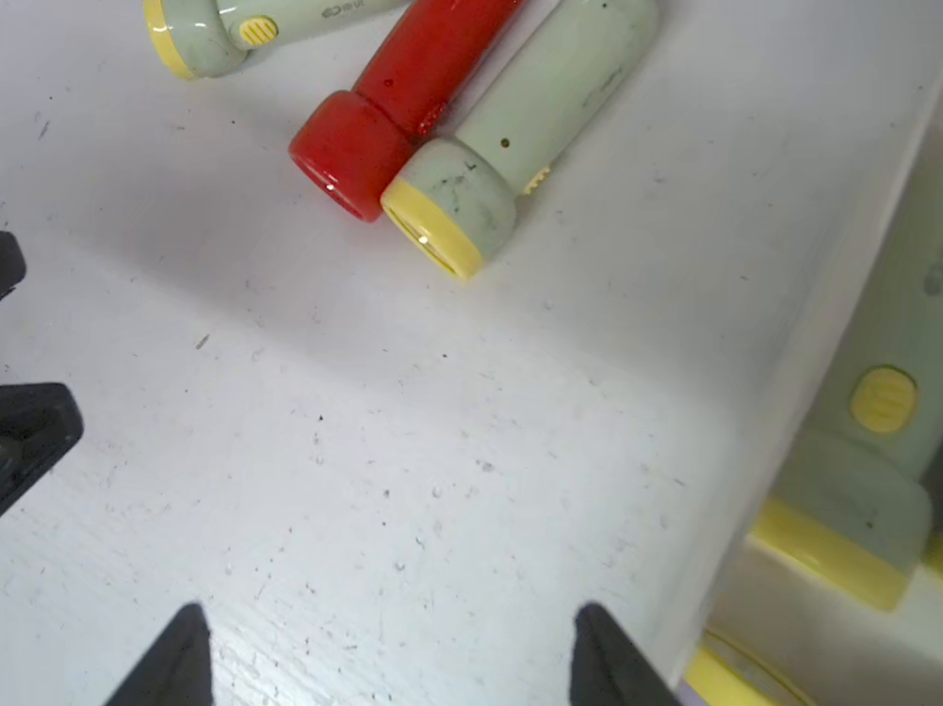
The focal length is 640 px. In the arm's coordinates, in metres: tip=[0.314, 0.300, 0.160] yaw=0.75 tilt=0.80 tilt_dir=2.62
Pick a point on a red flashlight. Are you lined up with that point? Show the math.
Red flashlight: pixel (355, 143)
Spot straight below the gripper: (509, 545)
Error right in the picture ≈ -0.048 m
Error up in the picture ≈ 0.136 m
Picture right, in the arm's axes = (cos(yaw), sin(yaw)) = (cos(0.75), sin(0.75)) = (0.732, 0.682)
Picture up, in the arm's axes = (-sin(yaw), cos(yaw)) = (-0.682, 0.732)
Move = error right × picture right + error up × picture up = -0.048 × (0.732, 0.682) + 0.136 × (-0.682, 0.732) = (-0.128, 0.067) m
New position = tip + move = (0.314, 0.300) + (-0.128, 0.067) = (0.186, 0.367) m
Distance to move = √((-0.128)² + 0.067²) = 0.144 m
Lined up (within 0.02 m)? 0.144 ≥ 0.02, so no
